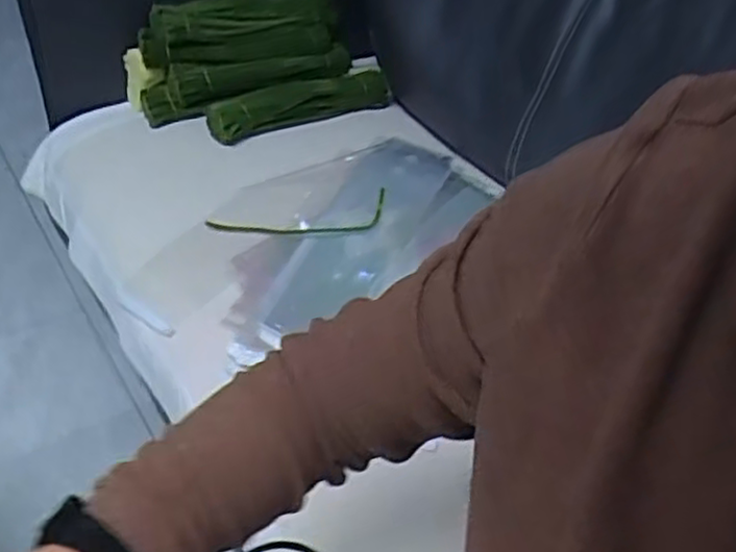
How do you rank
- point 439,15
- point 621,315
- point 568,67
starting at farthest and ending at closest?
point 439,15
point 568,67
point 621,315

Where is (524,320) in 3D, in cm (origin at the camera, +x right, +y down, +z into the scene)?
(6.3, 1.8, 30.2)

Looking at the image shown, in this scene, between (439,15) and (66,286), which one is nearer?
(439,15)

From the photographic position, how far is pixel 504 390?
0.318m

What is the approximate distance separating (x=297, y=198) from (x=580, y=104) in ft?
1.380

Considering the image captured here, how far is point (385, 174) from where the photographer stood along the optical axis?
111.7cm

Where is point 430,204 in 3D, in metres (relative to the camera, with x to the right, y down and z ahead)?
(0.089, -0.103, 1.086)

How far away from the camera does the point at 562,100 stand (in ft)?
3.212

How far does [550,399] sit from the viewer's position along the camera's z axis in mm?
298

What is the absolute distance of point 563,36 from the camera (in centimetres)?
100.9

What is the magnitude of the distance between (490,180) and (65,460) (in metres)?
0.810

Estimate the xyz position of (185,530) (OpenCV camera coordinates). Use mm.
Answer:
(-91, 127, 375)

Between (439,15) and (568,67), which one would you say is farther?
(439,15)

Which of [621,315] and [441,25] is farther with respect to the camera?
[441,25]

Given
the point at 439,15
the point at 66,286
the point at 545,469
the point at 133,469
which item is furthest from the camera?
the point at 66,286

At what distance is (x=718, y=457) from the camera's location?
0.240 metres

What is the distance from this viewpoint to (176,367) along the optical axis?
2.955 feet

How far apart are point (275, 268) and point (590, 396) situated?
2.363 ft

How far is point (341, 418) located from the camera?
1.339 feet

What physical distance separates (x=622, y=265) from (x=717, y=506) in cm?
8.5

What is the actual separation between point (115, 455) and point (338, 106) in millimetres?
698

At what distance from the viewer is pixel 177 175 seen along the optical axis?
1198 mm

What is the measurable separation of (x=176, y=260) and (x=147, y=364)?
17.1 centimetres
